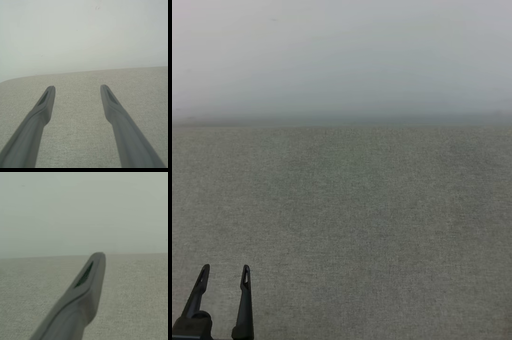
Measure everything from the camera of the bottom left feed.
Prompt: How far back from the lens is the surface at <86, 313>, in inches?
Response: around 3.4 inches

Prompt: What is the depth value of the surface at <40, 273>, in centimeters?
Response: around 49.3 centimeters

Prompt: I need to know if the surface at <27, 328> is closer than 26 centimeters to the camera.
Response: no

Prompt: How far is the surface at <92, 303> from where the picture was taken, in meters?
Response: around 0.088 meters

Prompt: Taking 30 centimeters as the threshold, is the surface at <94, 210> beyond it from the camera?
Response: yes

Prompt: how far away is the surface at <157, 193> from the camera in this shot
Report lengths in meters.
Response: around 0.580 meters

